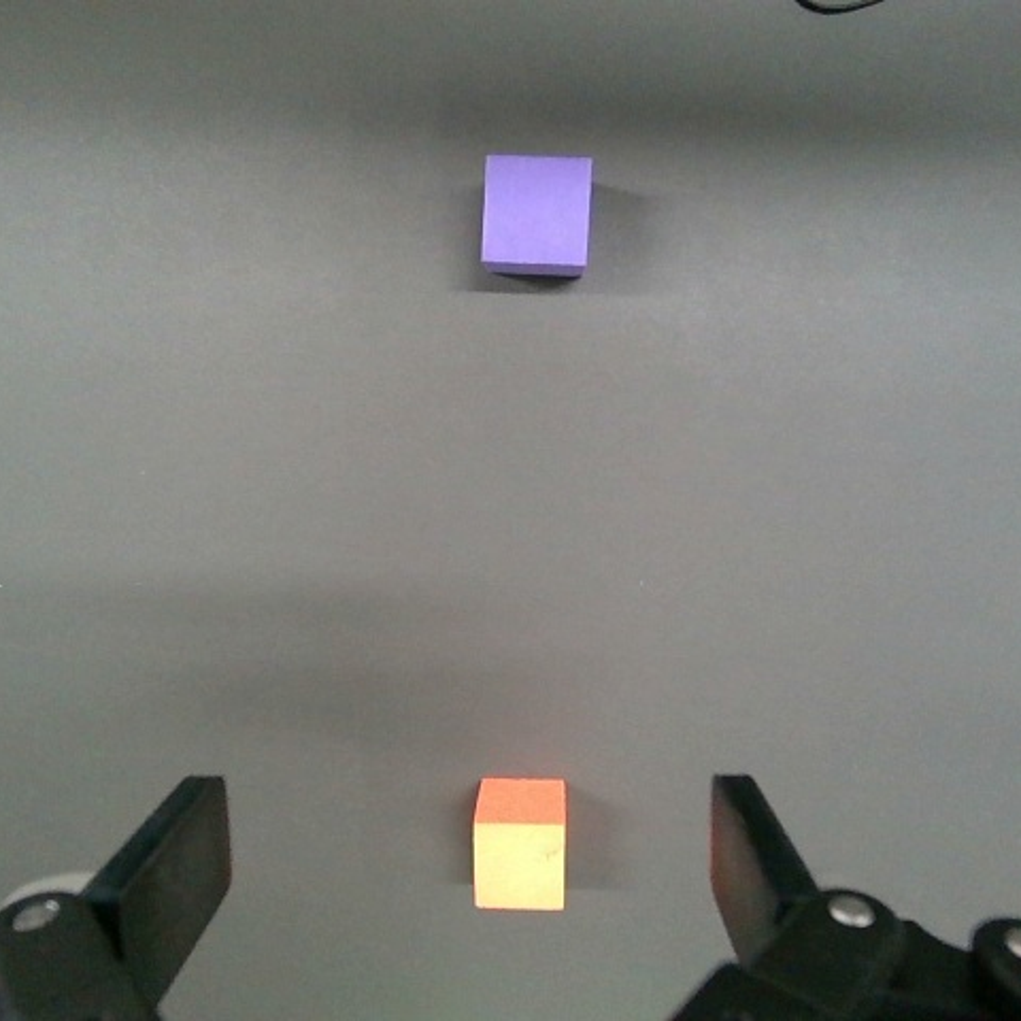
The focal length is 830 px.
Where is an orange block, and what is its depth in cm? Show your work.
Pixel: (520, 843)
Opposite edges: (519, 777), (519, 909)
Span in the image = 909 - 777 = 132 px
Real span: about 8.6 cm
Distance = focal length * real span / span in the image = 830 * 8.6 / 132 = 54.1 cm
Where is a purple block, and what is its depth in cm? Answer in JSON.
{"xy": [537, 215], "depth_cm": 47.2}
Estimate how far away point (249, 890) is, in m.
0.624
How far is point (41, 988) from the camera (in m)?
0.092
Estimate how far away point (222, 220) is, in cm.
54.1
